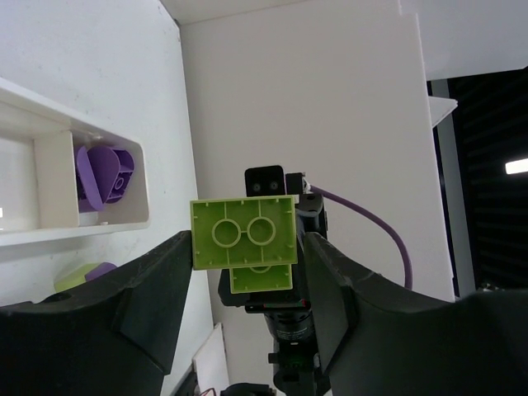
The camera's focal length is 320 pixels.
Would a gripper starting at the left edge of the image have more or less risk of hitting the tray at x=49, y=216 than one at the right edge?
more
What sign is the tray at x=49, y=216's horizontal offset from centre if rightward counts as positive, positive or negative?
negative
